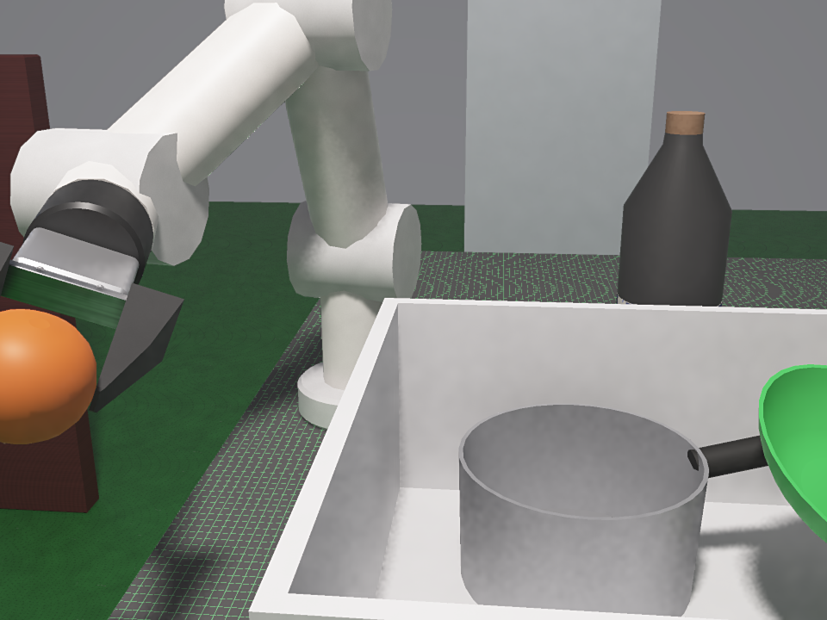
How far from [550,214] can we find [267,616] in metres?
2.35

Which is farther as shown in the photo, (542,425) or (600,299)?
(600,299)

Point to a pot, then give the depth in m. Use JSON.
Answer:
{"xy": [591, 482], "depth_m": 0.699}

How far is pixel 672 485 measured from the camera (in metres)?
0.65

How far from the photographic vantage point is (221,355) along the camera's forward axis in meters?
2.82

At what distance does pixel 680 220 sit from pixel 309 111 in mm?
316

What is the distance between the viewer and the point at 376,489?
1.978 ft

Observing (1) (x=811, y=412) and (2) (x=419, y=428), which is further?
(2) (x=419, y=428)

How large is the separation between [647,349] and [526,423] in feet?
0.37

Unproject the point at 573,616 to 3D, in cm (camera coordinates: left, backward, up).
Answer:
(-6.0, -33.0, -11.6)

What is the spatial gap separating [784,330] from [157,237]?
477mm

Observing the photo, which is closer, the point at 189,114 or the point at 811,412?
the point at 811,412

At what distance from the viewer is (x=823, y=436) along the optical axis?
0.60 m

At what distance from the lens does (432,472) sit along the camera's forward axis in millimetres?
744

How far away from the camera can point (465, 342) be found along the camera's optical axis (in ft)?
2.31

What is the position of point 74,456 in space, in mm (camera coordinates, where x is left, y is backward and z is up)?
(726, -1869, -315)

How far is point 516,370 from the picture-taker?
707 millimetres

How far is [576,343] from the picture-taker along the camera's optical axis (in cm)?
69.5
